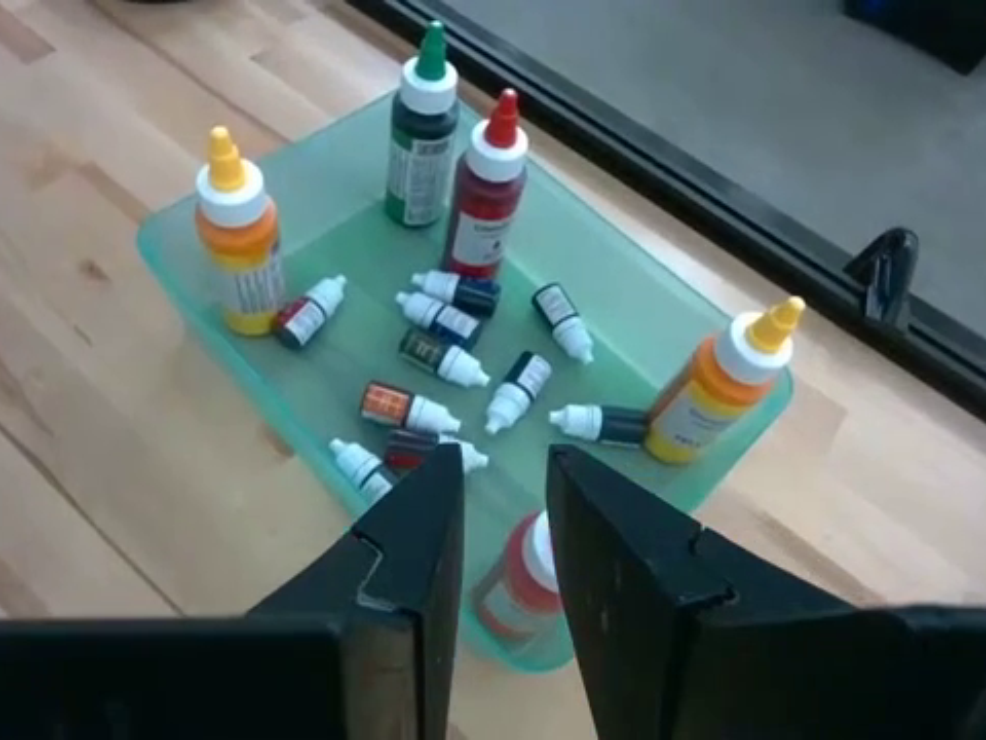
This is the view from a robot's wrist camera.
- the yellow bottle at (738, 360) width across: 3.5 cm.
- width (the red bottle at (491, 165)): 3.3 cm.
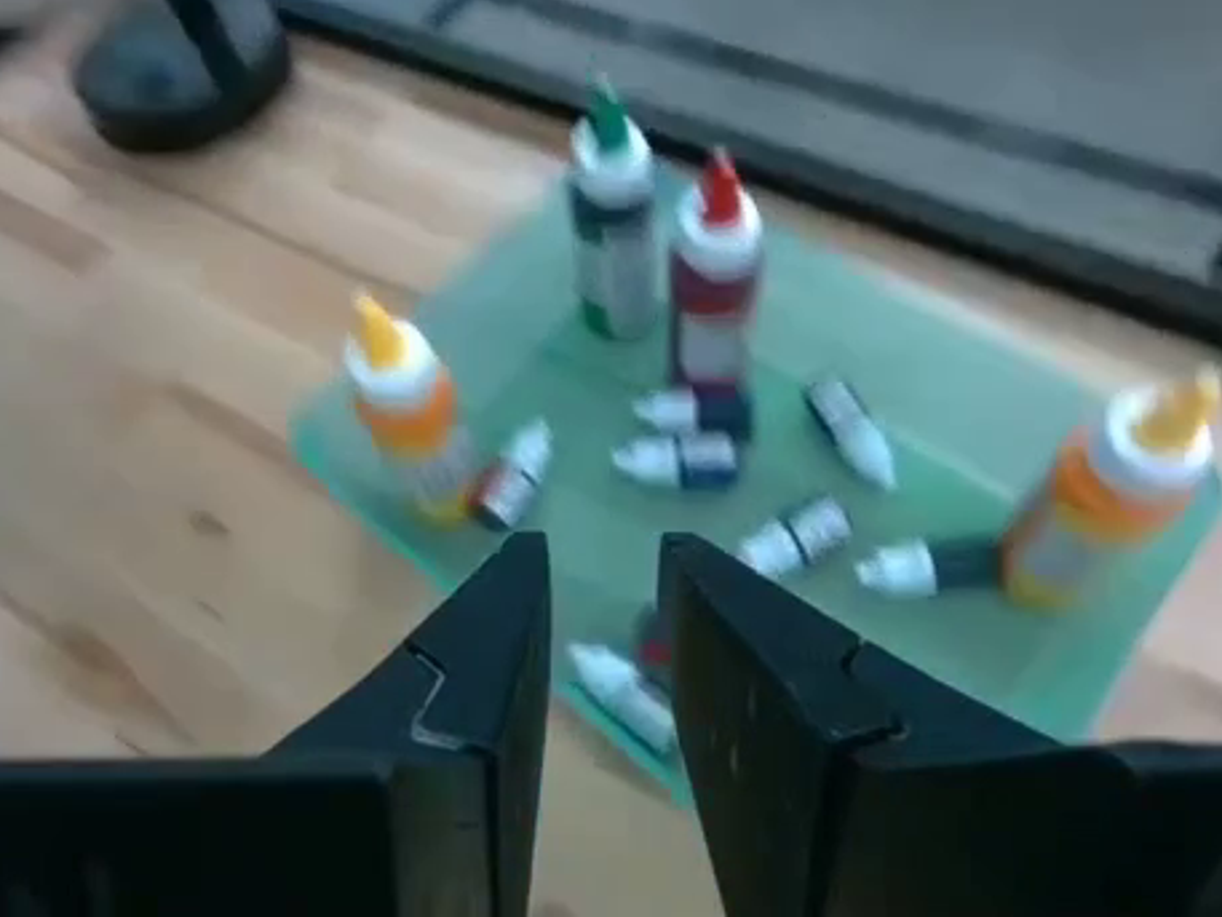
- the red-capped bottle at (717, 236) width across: 3.0 cm.
